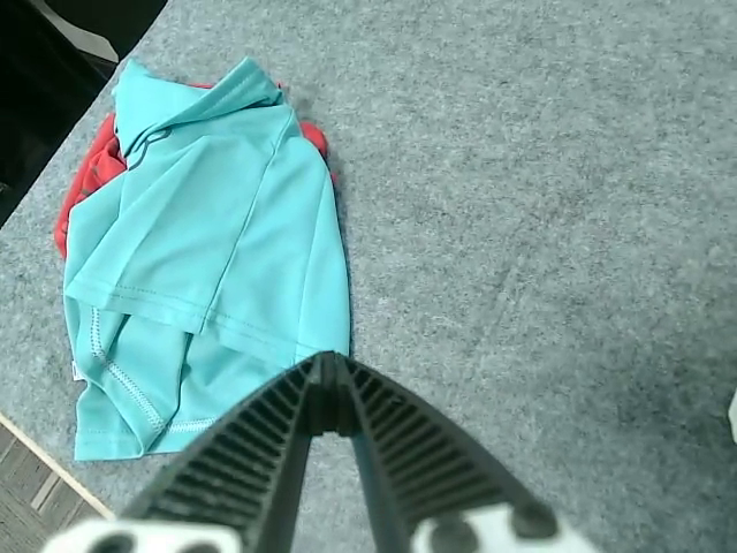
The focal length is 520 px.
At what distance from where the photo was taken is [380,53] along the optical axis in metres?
0.385

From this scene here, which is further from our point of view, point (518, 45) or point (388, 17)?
point (388, 17)

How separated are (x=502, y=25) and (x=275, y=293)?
0.244 metres

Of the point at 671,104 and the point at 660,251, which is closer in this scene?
the point at 660,251

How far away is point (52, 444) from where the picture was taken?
34.2 centimetres

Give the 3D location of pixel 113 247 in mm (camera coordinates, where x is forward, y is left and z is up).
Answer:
(314, 152, 18)

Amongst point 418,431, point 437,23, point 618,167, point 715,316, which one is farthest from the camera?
point 437,23

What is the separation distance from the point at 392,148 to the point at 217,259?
0.453 ft

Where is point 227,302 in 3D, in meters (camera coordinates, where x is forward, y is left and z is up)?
(0.321, 0.086, -0.015)

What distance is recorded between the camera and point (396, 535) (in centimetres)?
7.8

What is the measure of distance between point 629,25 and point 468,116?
0.119 metres

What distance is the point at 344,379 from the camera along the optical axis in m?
0.120

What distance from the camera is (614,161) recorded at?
12.33 inches

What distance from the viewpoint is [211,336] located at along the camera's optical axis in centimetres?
31.8

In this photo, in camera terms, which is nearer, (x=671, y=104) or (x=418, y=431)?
(x=418, y=431)

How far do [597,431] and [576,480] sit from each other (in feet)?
0.089

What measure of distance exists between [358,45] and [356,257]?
172 millimetres

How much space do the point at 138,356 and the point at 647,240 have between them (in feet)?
1.016

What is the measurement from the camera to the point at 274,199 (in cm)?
33.4

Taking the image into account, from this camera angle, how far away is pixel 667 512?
250mm

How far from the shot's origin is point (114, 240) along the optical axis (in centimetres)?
31.4

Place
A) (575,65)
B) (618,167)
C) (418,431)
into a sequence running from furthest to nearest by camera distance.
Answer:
(575,65) > (618,167) > (418,431)

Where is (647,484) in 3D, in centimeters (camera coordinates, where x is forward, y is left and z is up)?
(25.5, -13.8, -10.1)
